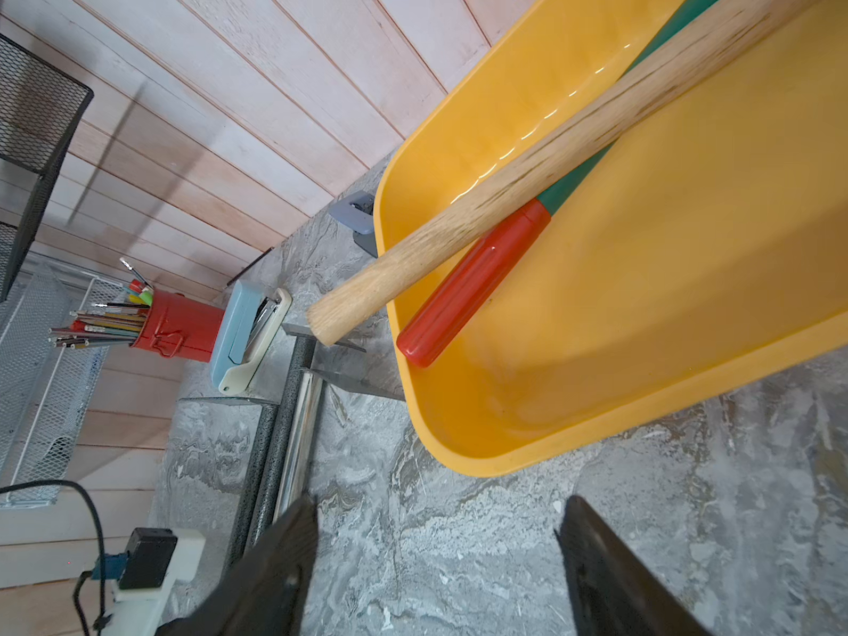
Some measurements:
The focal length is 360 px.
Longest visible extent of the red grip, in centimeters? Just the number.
11.2
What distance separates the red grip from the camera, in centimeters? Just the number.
20.3
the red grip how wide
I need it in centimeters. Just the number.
2.5
